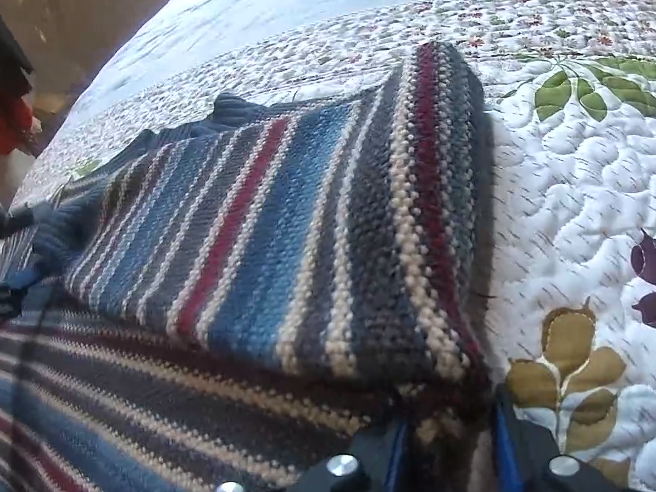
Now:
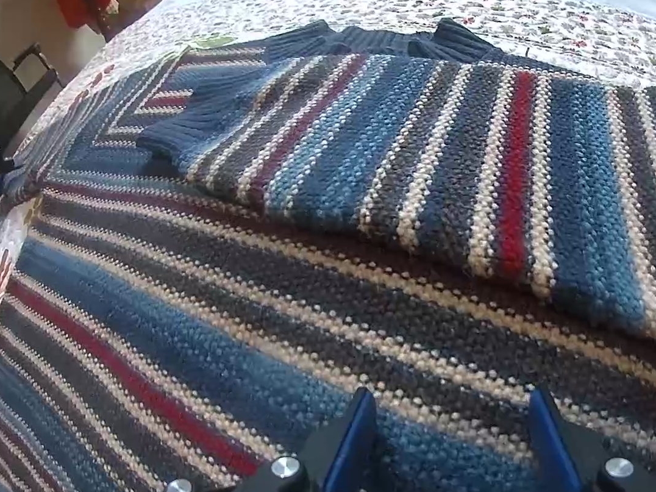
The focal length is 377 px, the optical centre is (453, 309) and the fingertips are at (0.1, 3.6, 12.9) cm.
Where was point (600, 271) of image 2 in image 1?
[250, 313]
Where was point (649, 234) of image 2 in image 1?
[318, 255]
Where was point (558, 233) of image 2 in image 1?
[234, 287]
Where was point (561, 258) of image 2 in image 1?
[222, 310]
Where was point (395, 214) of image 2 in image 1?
[137, 302]
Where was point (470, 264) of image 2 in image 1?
[168, 335]
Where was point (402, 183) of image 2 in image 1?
[152, 275]
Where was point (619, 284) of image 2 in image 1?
[259, 322]
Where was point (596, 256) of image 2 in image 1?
[257, 298]
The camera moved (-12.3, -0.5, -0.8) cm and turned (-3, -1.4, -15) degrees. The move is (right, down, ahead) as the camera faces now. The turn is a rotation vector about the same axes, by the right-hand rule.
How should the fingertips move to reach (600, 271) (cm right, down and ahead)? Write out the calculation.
Same point in image 1: (250, 313)
Lens distortion: too large to triangulate
Depth by eye ≈ 13.9 cm
Right of the camera ≈ 5.7 cm
Down from the camera ≈ -1.5 cm
Offset = (right, down, depth) − fingertips = (5.7, -1.5, 13.9) − (0.1, 3.6, 12.9) = (5.6, -5.1, 1.0) cm
Would closing now pinch that exact spot? no
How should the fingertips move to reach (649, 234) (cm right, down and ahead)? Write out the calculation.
Same point in image 1: (318, 255)
Lens distortion: too large to triangulate
Depth by eye ≈ 14.6 cm
Right of the camera ≈ 8.5 cm
Down from the camera ≈ -3.3 cm
Offset = (right, down, depth) − fingertips = (8.5, -3.3, 14.6) − (0.1, 3.6, 12.9) = (8.4, -6.9, 1.7) cm
Would closing now pinch that exact spot? no
